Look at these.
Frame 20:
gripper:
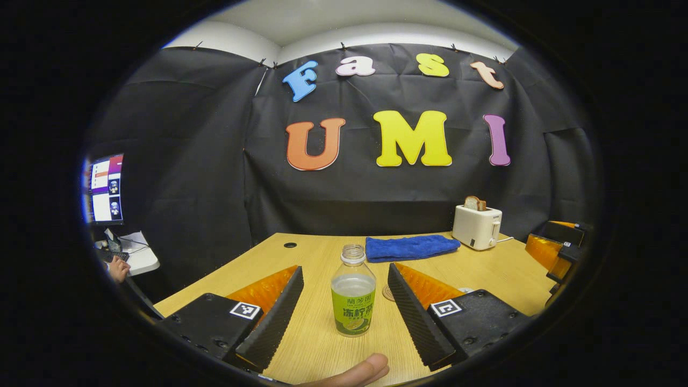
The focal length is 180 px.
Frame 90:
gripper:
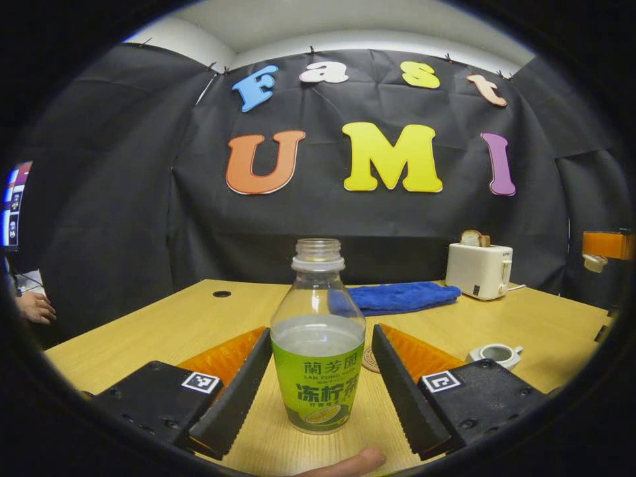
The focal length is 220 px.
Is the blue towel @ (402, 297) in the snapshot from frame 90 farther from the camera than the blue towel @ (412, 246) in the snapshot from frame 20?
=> no
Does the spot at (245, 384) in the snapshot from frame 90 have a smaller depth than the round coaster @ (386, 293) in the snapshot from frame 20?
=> yes
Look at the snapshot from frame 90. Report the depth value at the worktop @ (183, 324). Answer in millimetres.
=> 292
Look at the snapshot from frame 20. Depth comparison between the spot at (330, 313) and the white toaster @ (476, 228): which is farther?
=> white toaster @ (476, 228)
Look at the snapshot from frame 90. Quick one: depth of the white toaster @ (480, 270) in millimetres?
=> 434
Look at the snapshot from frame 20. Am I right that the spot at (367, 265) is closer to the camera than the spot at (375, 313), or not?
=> no
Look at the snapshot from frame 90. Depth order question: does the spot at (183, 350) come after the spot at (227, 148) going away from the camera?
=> no
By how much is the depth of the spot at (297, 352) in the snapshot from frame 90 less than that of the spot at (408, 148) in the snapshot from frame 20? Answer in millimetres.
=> 576
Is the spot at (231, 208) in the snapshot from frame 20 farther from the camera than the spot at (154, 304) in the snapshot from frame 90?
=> yes
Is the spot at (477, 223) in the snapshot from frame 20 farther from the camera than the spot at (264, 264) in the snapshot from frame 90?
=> no
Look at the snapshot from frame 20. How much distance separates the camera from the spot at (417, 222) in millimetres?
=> 695
